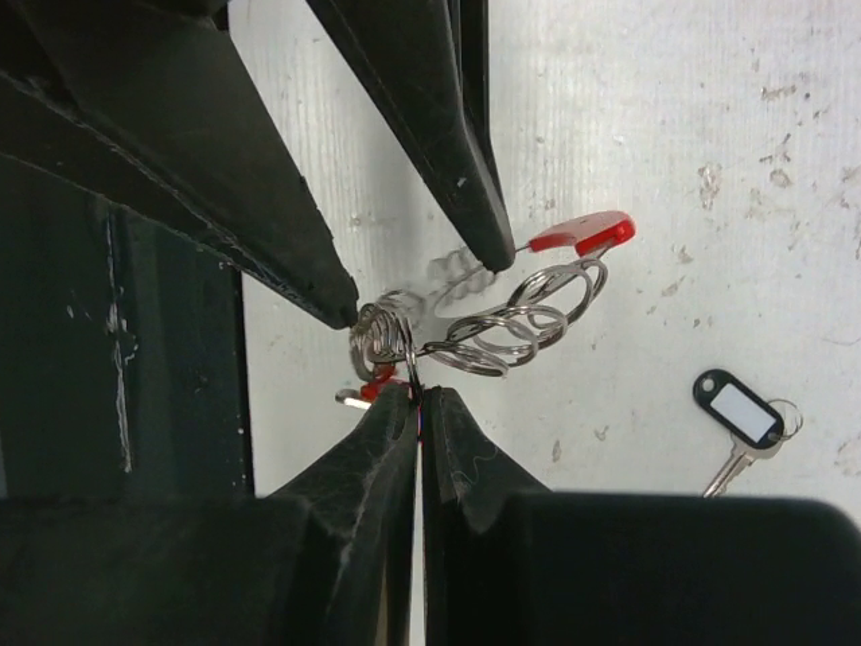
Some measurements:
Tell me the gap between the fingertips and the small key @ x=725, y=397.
19.9 cm.

